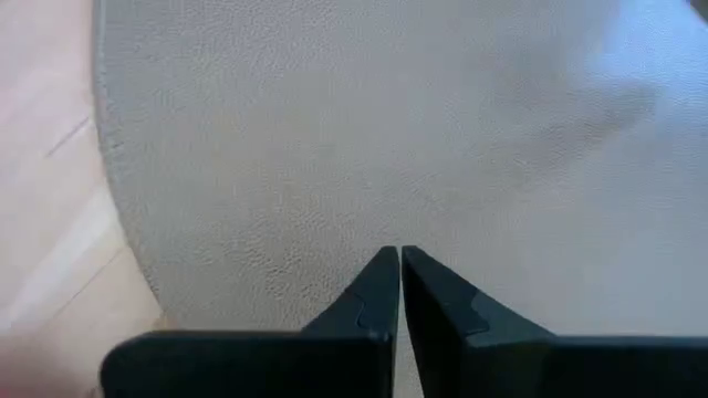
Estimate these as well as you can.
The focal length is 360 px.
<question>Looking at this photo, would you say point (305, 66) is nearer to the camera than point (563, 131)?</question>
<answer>Yes</answer>
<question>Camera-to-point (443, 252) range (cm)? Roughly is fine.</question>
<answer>14</answer>
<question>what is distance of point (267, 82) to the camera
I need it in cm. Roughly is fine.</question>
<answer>13</answer>
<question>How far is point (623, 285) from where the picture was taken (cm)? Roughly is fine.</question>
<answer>16</answer>
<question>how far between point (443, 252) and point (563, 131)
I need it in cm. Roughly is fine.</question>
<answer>8</answer>
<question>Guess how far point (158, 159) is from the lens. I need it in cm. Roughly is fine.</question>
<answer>12</answer>
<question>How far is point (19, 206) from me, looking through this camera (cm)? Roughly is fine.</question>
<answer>11</answer>
